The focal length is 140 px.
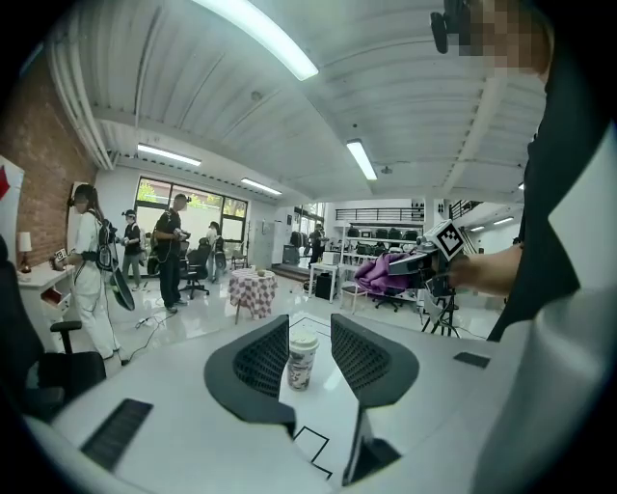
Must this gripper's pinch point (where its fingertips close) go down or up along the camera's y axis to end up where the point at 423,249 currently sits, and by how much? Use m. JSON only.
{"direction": "up", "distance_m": 0.046}

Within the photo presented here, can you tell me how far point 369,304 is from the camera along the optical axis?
3119 mm

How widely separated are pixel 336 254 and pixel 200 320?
3.054 meters

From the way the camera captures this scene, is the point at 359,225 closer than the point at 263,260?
Yes

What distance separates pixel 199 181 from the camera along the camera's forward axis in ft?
11.860

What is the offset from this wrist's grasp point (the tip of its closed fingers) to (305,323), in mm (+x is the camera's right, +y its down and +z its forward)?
(-35, 380, 647)

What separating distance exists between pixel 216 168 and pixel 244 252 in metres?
3.046

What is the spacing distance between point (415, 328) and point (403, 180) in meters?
3.435

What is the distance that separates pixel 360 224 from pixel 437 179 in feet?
7.849

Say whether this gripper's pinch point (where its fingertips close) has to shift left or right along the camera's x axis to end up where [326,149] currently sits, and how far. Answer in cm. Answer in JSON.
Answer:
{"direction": "right", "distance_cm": 30.2}

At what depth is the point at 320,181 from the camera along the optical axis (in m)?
4.004

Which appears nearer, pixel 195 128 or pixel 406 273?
pixel 406 273

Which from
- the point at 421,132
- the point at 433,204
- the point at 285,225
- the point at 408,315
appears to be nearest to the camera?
the point at 421,132

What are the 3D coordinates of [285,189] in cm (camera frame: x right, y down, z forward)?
(-80.9, -190.2, 467.6)

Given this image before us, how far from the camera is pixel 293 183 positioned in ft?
13.527

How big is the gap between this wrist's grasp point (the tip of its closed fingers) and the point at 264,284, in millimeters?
1912

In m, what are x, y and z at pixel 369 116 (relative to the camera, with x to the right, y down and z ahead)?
(0.826, -1.801, 1.537)

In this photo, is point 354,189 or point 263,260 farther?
point 263,260

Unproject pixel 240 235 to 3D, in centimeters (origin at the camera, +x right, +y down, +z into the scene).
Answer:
(-271.5, -40.1, 538.0)

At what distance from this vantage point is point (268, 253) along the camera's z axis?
553.1 centimetres

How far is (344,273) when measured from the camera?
387.1cm

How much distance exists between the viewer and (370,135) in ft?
6.354

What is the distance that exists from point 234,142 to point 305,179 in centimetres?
214.6

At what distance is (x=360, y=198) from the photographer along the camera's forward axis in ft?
14.060

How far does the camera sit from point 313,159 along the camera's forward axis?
2878mm

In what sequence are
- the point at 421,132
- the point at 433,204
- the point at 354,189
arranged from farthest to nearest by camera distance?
the point at 354,189 → the point at 433,204 → the point at 421,132

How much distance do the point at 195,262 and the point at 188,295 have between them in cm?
75.1
